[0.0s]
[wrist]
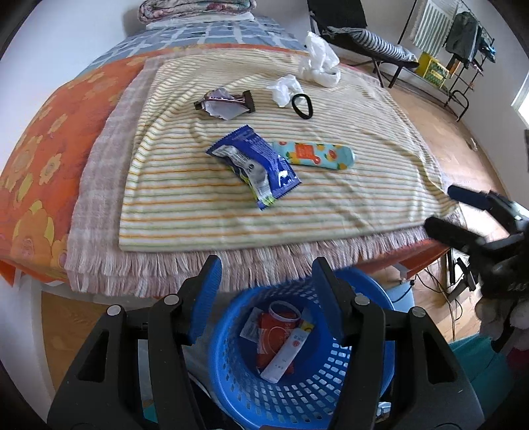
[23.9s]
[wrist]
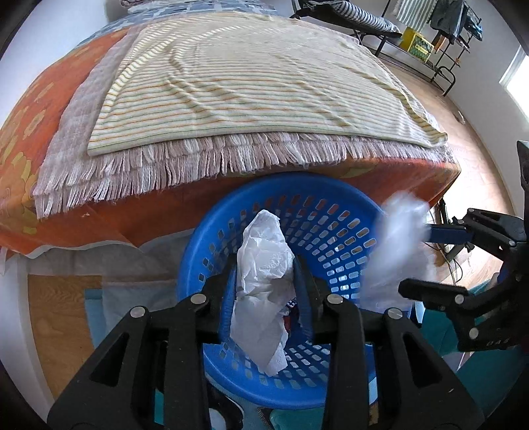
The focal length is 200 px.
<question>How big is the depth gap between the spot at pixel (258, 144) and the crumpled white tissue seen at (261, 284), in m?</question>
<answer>0.057 m</answer>
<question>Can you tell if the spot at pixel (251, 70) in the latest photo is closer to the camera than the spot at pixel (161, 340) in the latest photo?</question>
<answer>no</answer>
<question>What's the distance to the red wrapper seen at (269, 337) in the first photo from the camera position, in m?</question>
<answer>0.380 m</answer>
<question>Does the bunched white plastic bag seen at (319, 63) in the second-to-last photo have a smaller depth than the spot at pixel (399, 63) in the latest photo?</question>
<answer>yes</answer>
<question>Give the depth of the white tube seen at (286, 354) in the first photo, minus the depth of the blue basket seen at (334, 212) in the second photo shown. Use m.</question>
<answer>0.085 m</answer>
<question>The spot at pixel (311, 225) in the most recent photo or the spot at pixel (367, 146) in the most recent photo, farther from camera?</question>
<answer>the spot at pixel (311, 225) in the most recent photo</answer>
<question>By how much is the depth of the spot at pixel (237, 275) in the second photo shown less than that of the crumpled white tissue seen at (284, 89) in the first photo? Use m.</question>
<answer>0.146 m</answer>
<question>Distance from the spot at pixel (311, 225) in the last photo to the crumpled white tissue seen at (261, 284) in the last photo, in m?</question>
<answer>0.222 m</answer>
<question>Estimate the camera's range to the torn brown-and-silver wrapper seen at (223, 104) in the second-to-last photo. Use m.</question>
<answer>0.245 m</answer>
